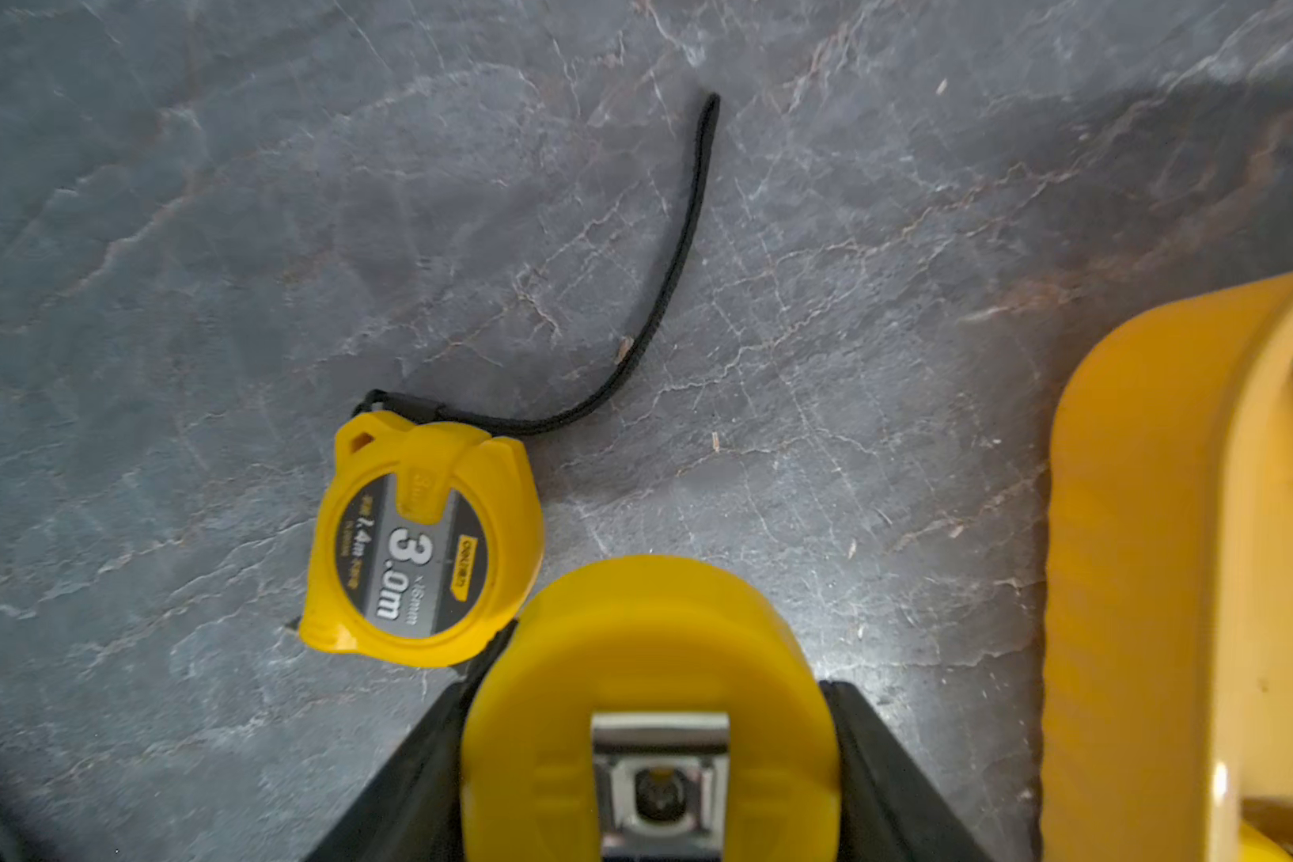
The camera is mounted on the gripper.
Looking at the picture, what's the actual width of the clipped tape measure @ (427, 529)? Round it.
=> 6 cm
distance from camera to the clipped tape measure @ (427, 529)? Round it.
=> 13 cm
